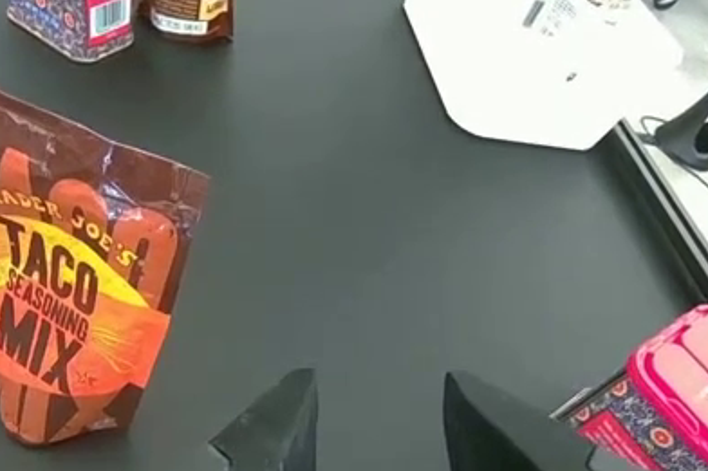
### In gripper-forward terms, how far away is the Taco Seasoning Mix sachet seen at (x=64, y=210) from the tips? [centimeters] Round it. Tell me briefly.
5 cm in the pointing direction.

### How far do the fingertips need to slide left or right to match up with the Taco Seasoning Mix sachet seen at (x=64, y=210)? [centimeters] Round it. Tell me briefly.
I'd say 8 cm left.

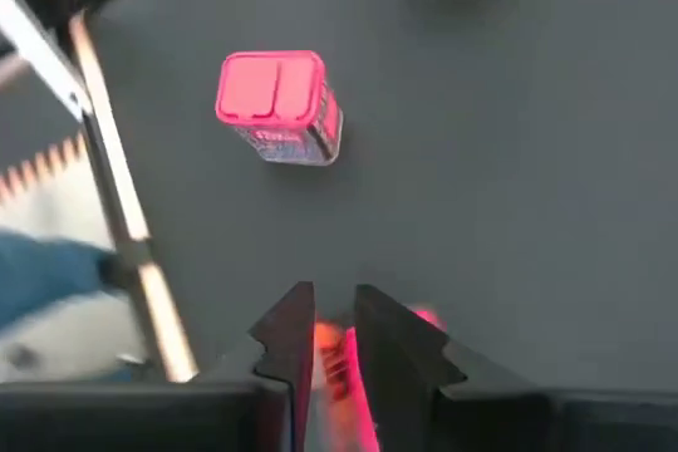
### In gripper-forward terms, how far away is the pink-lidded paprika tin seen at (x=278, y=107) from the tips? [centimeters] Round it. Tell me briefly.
16 cm in the pointing direction.

